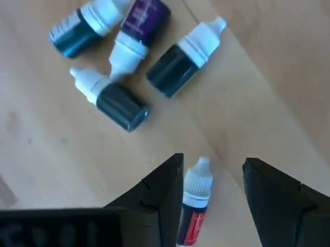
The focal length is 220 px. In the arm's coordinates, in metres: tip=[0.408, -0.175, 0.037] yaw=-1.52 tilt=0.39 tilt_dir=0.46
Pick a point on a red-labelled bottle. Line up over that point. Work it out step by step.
Red-labelled bottle: pixel (194, 205)
Going straight down, the gripper lands at: (218, 158)
Gap right in the image: about -0.012 m
Gap up in the image: about -0.024 m
Image right, in the arm's axes = (cos(yaw), sin(yaw)) = (cos(-1.52), sin(-1.52)) = (0.051, -0.999)
Image up, in the arm's axes = (-sin(yaw), cos(yaw)) = (0.999, 0.051)
Move = gap right * image right + gap up * image up = -0.012 * (0.051, -0.999) + (-0.024) * (0.999, 0.051) = (-0.025, 0.011) m
New position = tip + move = (0.408, -0.175) + (-0.025, 0.011) = (0.383, -0.164) m
Length of the move = sqrt((-0.025)^2 + 0.011^2) = 0.027 m
Lined up before moving (within 0.02 m)? 0.027 >= 0.02, so no
